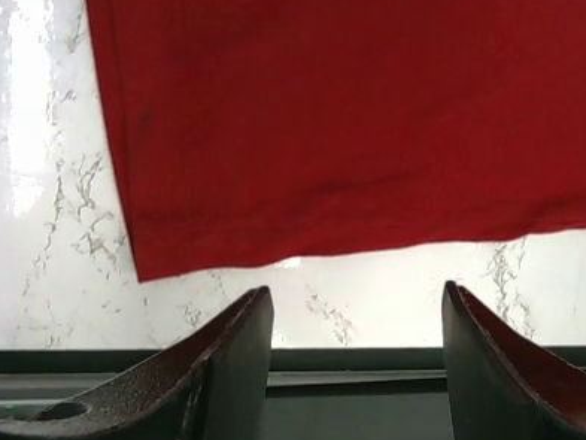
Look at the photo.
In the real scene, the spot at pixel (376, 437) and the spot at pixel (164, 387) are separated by 29.8 cm, point to point.
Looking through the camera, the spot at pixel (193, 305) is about 28.7 cm away.
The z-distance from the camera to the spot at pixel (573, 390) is 7.8 cm.
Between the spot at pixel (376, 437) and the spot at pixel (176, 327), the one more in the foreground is the spot at pixel (176, 327).
